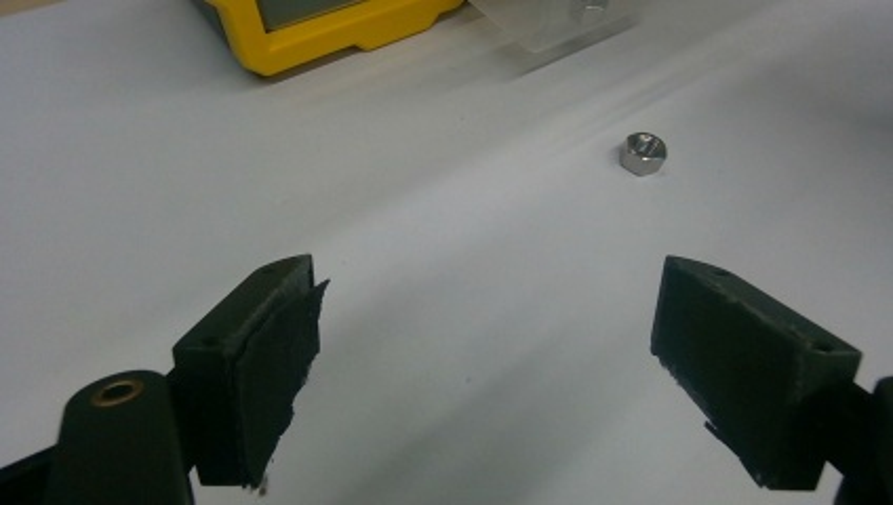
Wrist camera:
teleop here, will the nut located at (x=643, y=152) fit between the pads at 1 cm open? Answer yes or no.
no
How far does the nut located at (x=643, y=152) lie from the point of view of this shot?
24.9 cm
